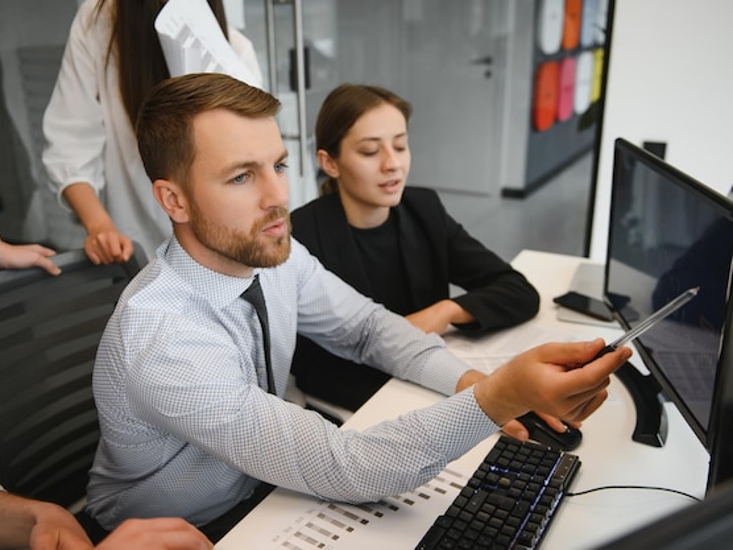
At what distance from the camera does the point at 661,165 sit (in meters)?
1.20

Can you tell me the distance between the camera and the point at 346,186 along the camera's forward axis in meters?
1.75

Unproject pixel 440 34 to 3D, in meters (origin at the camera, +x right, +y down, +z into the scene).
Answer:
(0.36, -1.16, 3.45)

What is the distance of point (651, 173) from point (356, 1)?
2.36 m

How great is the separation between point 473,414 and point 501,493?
0.15 meters

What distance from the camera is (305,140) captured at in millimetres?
3038

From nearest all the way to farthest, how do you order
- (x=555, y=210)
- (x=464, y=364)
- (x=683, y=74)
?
(x=464, y=364)
(x=683, y=74)
(x=555, y=210)

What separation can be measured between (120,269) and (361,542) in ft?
2.41

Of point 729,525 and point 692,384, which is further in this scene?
point 692,384

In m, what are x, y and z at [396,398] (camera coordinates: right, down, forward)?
(0.05, 0.22, 1.28)

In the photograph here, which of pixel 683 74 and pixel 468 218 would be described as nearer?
pixel 683 74

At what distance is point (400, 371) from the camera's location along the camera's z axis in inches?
52.8

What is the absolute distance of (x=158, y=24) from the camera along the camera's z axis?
1506mm

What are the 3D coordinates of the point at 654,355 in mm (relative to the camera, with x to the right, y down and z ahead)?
(479, 134, 1188)

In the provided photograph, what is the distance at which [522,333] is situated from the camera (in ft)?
5.18

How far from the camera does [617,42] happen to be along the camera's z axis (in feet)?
7.70

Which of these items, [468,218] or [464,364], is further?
[468,218]

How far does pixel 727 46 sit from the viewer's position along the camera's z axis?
2205 mm

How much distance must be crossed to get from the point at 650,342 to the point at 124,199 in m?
1.30

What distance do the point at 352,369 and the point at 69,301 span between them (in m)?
0.56

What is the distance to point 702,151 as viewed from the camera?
7.68 feet

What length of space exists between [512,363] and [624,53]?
5.93ft

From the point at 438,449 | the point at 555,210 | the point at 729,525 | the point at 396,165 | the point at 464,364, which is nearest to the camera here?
the point at 729,525
